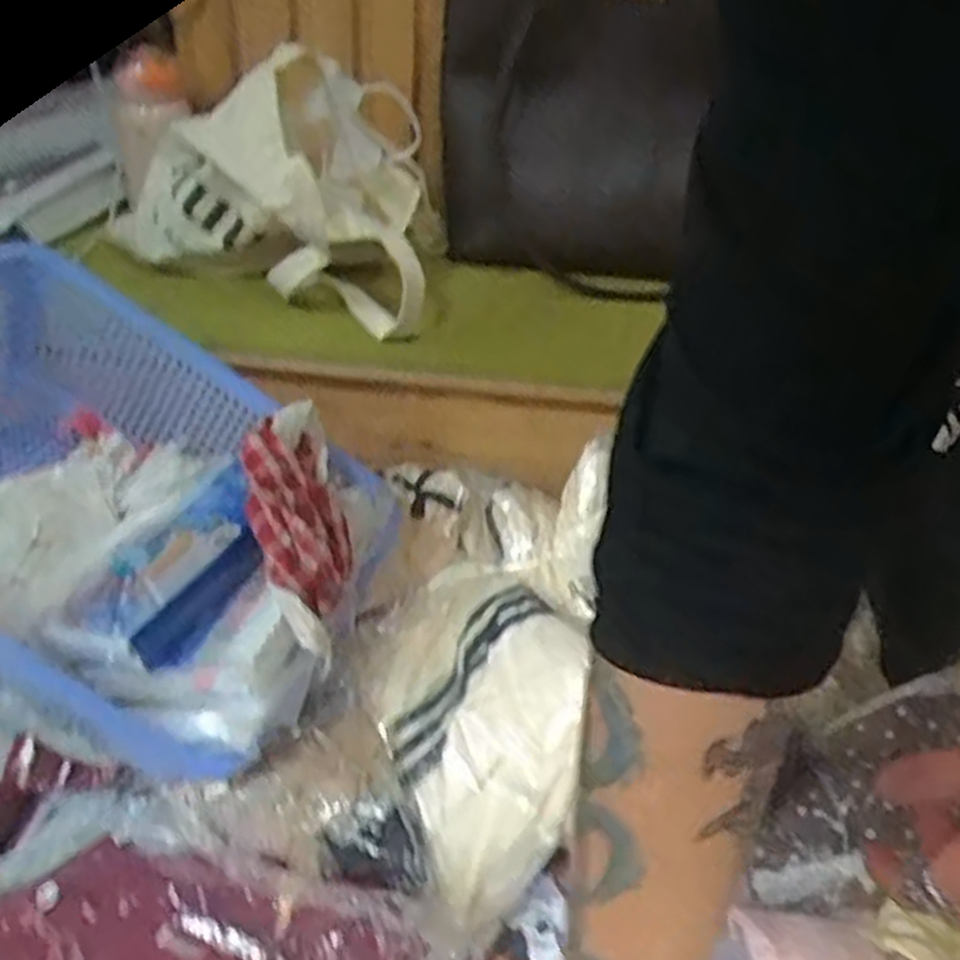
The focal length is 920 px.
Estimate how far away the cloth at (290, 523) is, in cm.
66.3
